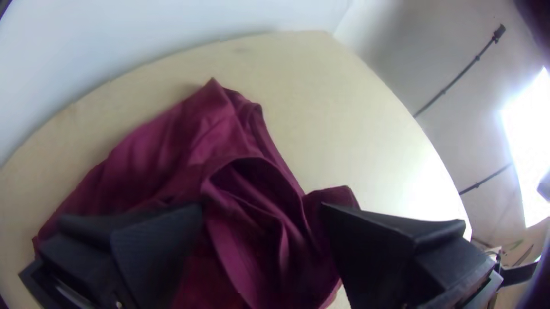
What depth would a depth sensor at the camera report for the surface at (x=141, y=185)?
Answer:
Approximately 0.164m
Looking at this photo, what's the depth of the surface at (x=151, y=132)?
Answer:
Approximately 0.193m
Say whether the surface at (x=223, y=11) sits closer to the lens than the surface at (x=313, y=162) does.
Answer:
No
If I'm looking through this camera, how far away is the surface at (x=332, y=220)?
Answer:
Approximately 0.089m
How far off is the surface at (x=250, y=126) from whoever took this picture?
Answer:
Approximately 0.228m
